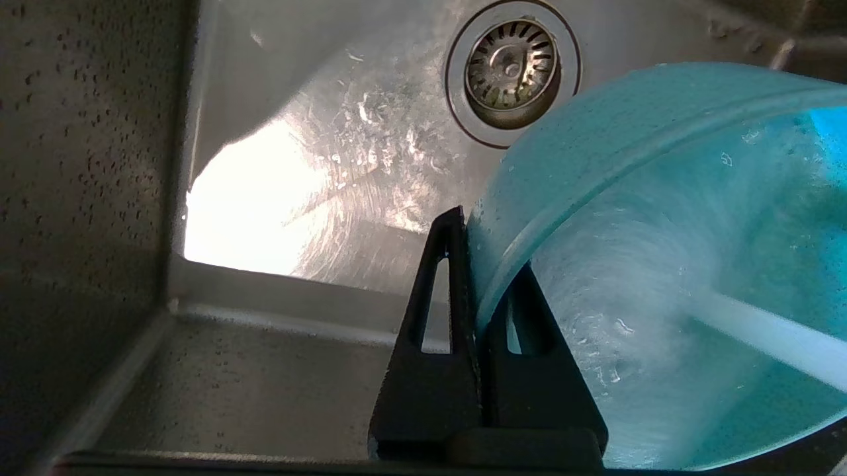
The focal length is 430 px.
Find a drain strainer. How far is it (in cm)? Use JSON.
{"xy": [510, 70], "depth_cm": 34.4}
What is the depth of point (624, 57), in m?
0.358
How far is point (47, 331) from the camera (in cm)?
21.8
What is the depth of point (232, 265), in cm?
35.9
